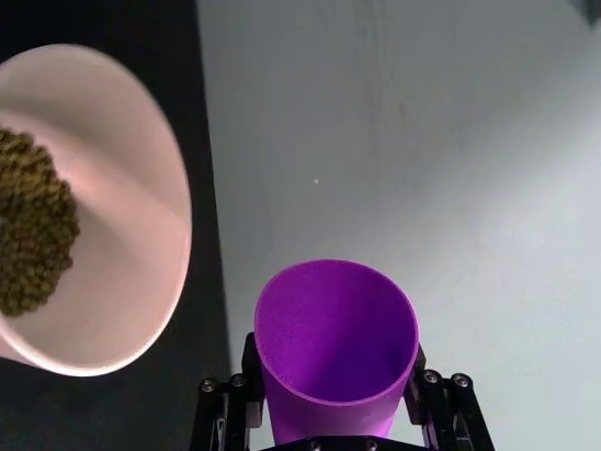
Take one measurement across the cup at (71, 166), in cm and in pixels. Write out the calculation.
True size ≈ 12.4 cm
Edges: (71, 46), (71, 374)
Apparent size = 374 - 46 = 328 px
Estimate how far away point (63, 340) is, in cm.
19.0
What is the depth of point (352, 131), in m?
0.713
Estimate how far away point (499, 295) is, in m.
0.655
